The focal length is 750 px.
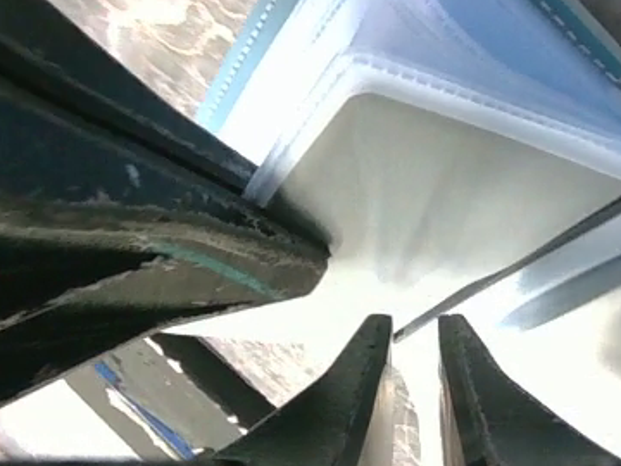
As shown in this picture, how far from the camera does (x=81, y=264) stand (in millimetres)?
103

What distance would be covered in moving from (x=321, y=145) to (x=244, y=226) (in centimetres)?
1.6

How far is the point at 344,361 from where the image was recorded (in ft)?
0.378

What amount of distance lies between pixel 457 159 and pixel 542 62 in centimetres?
2.0

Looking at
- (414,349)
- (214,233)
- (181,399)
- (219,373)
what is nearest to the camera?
(214,233)

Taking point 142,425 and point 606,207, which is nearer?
point 606,207

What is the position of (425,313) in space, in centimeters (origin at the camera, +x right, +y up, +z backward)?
(2.4, -1.7, -15.4)

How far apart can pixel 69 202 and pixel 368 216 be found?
0.056 m

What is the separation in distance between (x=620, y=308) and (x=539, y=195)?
0.028m

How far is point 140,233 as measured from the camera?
0.096 metres

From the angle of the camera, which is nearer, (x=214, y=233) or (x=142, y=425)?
(x=214, y=233)

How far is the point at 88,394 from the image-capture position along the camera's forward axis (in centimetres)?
39.4

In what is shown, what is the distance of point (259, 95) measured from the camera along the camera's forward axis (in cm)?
17.8

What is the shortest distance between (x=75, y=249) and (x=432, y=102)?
2.01 inches

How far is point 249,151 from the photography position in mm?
181

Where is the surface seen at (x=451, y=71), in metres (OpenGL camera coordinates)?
(0.020, 0.023, -0.106)

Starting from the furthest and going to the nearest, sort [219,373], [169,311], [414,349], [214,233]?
[219,373] → [414,349] → [169,311] → [214,233]

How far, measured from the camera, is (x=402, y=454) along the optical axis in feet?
0.731

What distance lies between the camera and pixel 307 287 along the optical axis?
13.3cm

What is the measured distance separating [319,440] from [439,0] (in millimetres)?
69

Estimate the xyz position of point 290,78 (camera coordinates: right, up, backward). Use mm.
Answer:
(-4, 33, -165)

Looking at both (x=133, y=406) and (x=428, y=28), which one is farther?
(x=133, y=406)

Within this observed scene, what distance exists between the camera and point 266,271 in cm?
12.0
